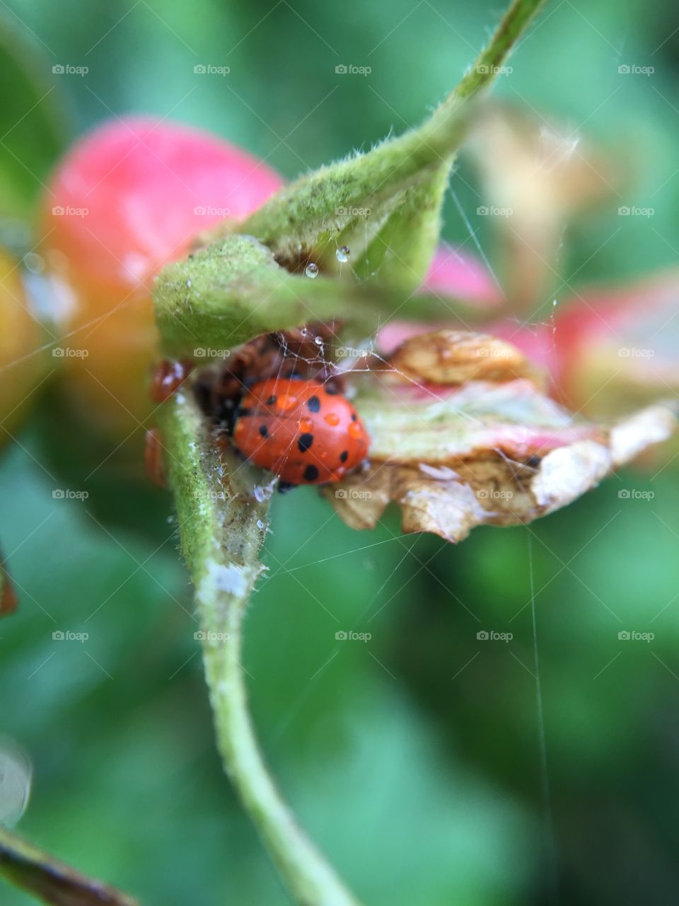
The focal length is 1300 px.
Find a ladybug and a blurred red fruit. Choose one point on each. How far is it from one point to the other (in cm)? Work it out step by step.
Ladybug: pixel (299, 430), depth ~ 6.1 cm
Blurred red fruit: pixel (130, 243), depth ~ 6.6 cm
Difference across the image ~ 1.3 cm
Depth difference = 6.6 - 6.1 = 0.5 cm
Total distance = sqrt(difference across the image**2 + depth difference**2) = sqrt(1.3**2 + 0.5**2) = 1.4 cm
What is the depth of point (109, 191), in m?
0.07
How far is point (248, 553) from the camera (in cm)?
5.4
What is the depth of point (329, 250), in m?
0.06
